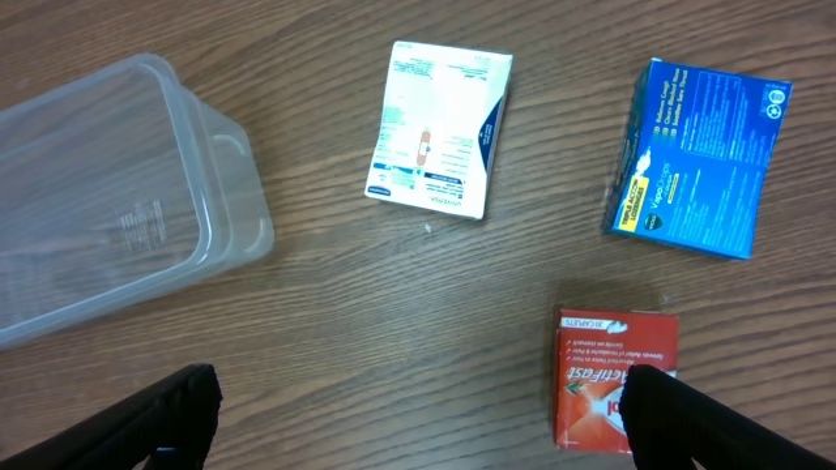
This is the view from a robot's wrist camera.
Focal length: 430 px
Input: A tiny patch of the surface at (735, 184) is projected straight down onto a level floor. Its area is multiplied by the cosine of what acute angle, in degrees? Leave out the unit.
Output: 1
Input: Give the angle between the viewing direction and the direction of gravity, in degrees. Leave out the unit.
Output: 9
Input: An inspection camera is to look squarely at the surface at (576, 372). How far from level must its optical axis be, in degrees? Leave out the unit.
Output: 88
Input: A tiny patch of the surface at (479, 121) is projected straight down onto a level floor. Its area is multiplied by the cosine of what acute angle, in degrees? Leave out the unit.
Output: 4
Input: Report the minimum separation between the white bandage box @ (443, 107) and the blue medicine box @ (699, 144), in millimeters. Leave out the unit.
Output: 78
